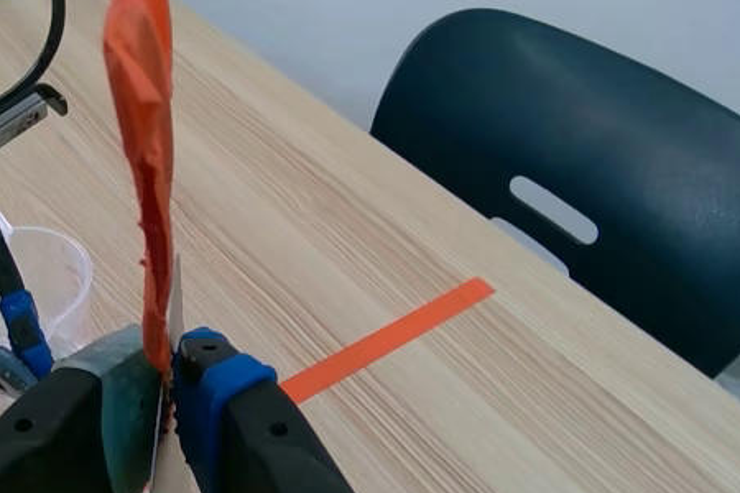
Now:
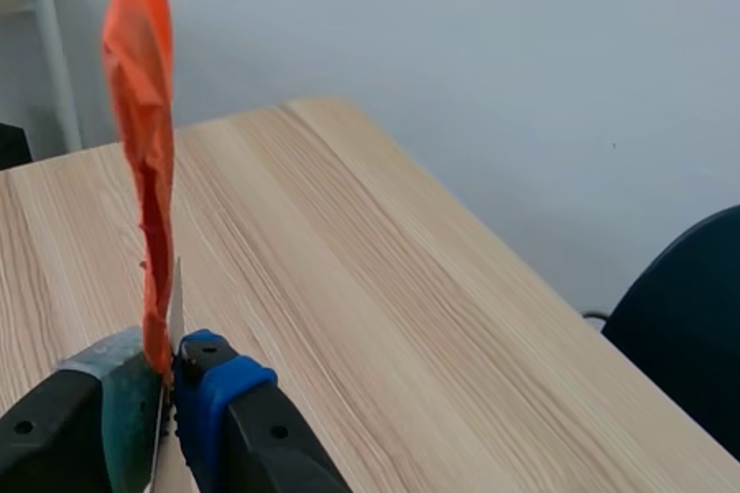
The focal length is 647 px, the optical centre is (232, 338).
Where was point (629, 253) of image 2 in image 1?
hidden
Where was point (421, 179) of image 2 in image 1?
[211, 32]
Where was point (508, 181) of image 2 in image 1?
[307, 67]
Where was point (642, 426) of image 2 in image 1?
[379, 174]
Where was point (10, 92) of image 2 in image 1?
out of view
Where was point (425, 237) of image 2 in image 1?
[213, 69]
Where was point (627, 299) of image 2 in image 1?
[380, 111]
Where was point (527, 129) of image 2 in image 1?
[314, 16]
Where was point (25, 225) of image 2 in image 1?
out of view
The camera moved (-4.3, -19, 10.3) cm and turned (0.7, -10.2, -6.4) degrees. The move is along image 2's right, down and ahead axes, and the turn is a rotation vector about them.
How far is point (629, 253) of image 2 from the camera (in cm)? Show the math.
In image 1: hidden, so can't triangulate
Depth by eye ≈ 94.9 cm
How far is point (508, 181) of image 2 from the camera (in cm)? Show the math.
In image 1: (307, 67)
Lens distortion: small
Without the rotation = (307, 67) rotated by (-0.7, 10.2, 6.4) degrees = (458, 82)
Disparity in y = 82 − 181 = -99 px
Pixels from centre = 82 − 338 = -256 px
Depth = (focal length × move down − pixels from centre × move ahead) ÷ disparity = (647 × (-19) − (-256) × 10.3) ÷ (-99) = (-12293 − (-2636.8)) ÷ (-99) = -9656.2 ÷ (-99) = 97.5 cm
